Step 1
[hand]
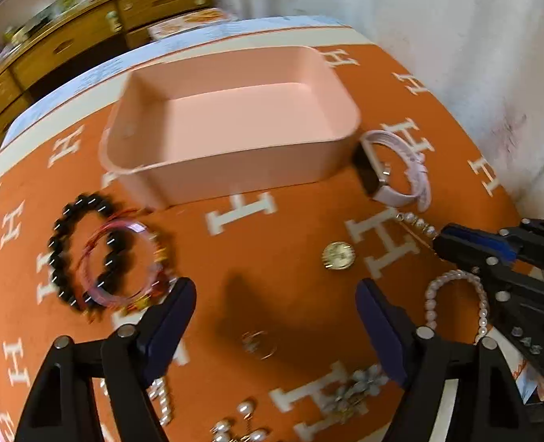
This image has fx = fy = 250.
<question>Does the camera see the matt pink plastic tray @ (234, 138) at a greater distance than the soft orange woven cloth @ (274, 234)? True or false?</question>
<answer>True.</answer>
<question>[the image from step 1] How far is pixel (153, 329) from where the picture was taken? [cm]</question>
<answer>7.2 cm.</answer>
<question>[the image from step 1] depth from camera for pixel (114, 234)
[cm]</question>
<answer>15.0 cm.</answer>
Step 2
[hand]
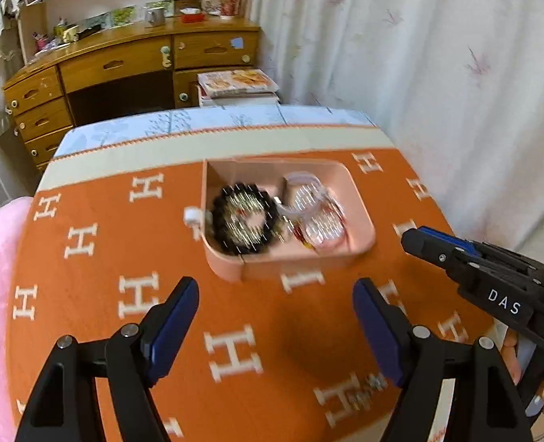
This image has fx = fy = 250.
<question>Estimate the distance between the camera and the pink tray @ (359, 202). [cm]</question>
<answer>27.9 cm.</answer>
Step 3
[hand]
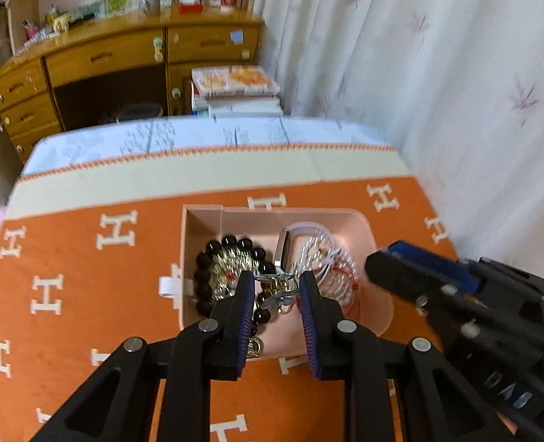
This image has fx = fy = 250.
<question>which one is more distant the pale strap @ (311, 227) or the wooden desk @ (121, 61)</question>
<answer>The wooden desk.</answer>
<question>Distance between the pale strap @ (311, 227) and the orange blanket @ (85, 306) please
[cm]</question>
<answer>24.7 cm.</answer>
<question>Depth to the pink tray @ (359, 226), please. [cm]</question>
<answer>24.9 cm.</answer>
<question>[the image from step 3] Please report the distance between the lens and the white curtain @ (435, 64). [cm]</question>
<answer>29.4 cm.</answer>
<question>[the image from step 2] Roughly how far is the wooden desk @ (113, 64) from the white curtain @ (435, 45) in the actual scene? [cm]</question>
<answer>103.3 cm.</answer>
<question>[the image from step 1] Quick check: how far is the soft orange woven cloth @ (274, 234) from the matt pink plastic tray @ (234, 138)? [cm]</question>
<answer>9.0 cm.</answer>
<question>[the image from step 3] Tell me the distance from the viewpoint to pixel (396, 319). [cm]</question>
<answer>23.7 cm.</answer>
